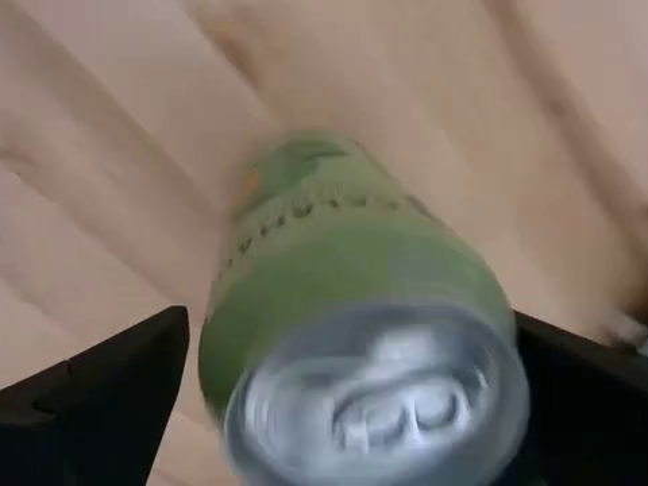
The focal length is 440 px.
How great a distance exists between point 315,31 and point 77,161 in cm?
10.1

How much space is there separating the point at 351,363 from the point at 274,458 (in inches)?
0.79

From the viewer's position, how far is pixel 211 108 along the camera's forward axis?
6.34 inches

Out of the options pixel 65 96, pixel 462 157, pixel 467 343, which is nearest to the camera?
pixel 467 343

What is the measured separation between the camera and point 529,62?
0.17 meters

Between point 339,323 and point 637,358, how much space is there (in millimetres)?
222

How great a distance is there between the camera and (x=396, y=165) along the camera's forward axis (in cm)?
18.1

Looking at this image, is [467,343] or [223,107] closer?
[467,343]

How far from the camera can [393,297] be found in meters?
0.06

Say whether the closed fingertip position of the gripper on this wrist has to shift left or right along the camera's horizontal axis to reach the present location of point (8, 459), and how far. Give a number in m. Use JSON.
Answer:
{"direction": "left", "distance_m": 0.040}

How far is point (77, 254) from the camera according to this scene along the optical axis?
17.5 centimetres

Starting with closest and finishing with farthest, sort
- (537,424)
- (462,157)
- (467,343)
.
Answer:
1. (467,343)
2. (537,424)
3. (462,157)

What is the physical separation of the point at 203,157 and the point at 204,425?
0.456ft

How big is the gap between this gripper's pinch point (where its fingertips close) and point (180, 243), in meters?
0.10

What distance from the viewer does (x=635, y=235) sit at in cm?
21.1

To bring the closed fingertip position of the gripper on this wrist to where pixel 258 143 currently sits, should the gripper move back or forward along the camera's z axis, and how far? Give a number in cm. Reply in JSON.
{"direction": "forward", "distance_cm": 5.9}

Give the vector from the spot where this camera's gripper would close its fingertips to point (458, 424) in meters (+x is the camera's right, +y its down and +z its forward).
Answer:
(0.018, 0.010, -0.037)

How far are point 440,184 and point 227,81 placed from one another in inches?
3.75

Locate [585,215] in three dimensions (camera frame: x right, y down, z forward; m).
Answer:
(0.117, -0.012, 0.203)

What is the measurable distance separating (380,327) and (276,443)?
0.082ft

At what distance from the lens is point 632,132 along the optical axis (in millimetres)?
191

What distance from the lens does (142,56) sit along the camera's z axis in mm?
150

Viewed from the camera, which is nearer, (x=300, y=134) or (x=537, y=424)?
(x=537, y=424)

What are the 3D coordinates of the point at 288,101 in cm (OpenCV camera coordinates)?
(-1.4, -5.3, 16.4)

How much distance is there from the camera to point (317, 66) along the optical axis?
161 mm

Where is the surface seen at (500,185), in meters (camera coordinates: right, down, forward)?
(0.075, -0.024, 0.191)

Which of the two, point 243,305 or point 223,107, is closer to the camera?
point 243,305
